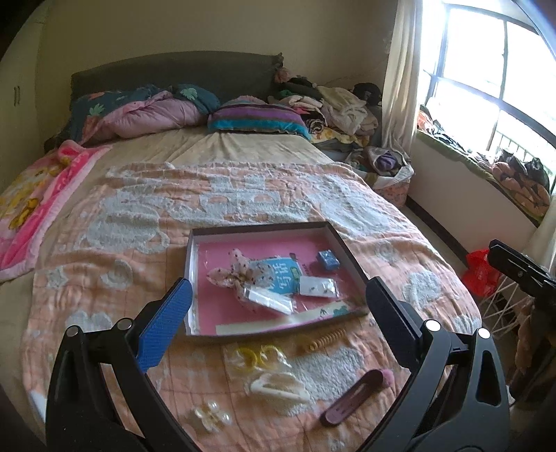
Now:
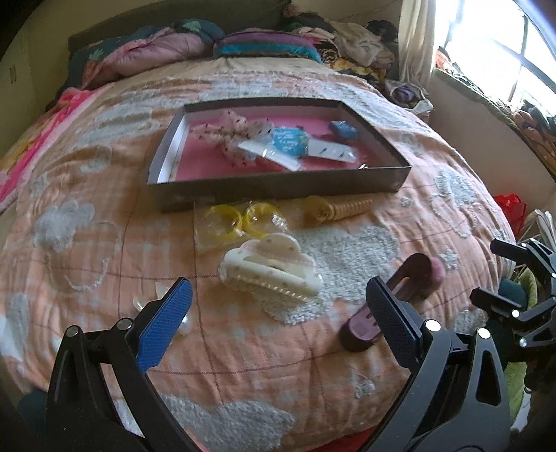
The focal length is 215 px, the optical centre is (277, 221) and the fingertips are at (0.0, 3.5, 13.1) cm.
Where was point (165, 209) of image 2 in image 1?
[198, 344]
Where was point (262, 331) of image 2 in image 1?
[274, 420]
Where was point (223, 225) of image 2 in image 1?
[244, 361]
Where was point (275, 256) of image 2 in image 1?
[281, 383]
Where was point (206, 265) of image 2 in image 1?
[235, 385]
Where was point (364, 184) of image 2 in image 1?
[340, 321]
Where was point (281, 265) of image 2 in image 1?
[284, 388]
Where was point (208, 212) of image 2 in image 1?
[234, 353]
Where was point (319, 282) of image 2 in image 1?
[308, 395]
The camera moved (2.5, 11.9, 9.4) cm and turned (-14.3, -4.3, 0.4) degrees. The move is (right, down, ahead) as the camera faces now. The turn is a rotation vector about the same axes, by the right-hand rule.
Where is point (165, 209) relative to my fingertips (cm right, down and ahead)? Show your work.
In image 1: (198, 344)
Lens distortion: too large to triangulate
Estimated depth ≈ 19.8 cm
Right of the camera ≈ -11.5 cm
Down from the camera ≈ -1.3 cm
From the fingertips = (right, down, depth) - fingertips = (-11.5, -1.3, 19.8) - (0.0, 3.5, 13.1) = (-11.5, -4.8, 6.7) cm
Between the fingers? no
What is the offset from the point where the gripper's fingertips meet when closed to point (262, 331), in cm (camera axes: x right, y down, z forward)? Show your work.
In image 1: (274, 420)
Lens distortion: large, but it has little effect on this depth
Corrected for the turn = (274, 420) rotated by (14.3, 4.3, -0.4) degrees = (290, 338)
Shift in x = 290 - 262 = 28 px
Pixels from centre = 290 - 277 = 13 px
Depth = (focal length · move right - pixels from centre · move ahead) / shift = (215 · 2.5 - 13 · 9.4) / 28 = (537.5 - 122.2) / 28 = 415.3 / 28 = 14.8 cm
Right of the camera ≈ -1.1 cm
Down from the camera ≈ 8.4 cm
From the fingertips = (right, down, depth) - fingertips = (-1.1, 8.4, 14.8) - (0.0, 3.5, 13.1) = (-1.1, 4.9, 1.7) cm
Between the fingers? no
